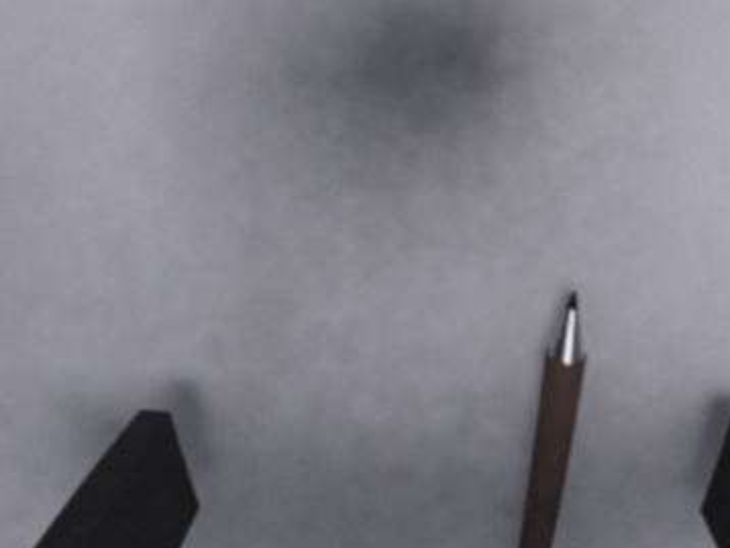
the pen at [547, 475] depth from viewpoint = 10 cm
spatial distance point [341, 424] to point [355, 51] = 7 cm
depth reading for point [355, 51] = 9 cm
